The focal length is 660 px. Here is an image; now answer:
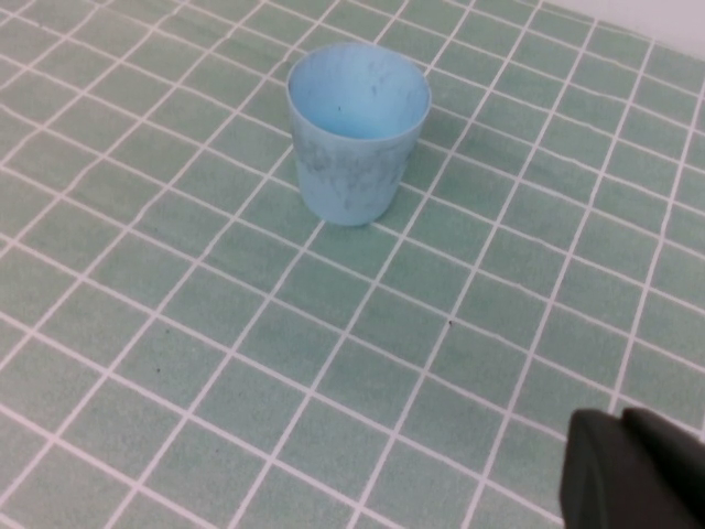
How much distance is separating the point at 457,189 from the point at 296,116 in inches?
5.22

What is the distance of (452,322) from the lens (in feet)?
1.227

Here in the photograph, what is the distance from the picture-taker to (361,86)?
38.7 cm

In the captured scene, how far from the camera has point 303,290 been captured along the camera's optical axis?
0.374 meters

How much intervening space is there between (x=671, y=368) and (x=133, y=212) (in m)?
0.319

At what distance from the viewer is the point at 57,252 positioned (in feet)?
1.207

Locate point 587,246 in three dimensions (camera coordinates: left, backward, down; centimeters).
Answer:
(-15.3, -41.8, -1.6)

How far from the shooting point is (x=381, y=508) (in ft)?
1.024

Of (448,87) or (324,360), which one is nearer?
(324,360)

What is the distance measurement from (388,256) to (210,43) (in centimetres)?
21.6

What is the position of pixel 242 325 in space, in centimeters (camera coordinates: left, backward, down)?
(5.4, -35.6, 2.9)

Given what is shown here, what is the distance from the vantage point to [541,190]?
1.443 ft

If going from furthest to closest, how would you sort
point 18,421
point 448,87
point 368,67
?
point 448,87
point 368,67
point 18,421

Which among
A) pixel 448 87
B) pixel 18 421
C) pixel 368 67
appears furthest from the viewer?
pixel 448 87

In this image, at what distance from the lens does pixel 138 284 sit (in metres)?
0.363

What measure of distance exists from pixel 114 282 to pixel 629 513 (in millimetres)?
326

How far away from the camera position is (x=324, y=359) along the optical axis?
35.1 cm

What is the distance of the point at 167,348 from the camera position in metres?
0.344

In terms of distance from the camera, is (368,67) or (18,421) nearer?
(18,421)

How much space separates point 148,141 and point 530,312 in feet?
0.844

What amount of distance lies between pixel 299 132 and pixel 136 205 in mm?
111

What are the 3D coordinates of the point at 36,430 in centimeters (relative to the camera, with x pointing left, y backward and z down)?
(14.4, -31.4, 7.4)

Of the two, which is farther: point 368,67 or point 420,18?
point 420,18
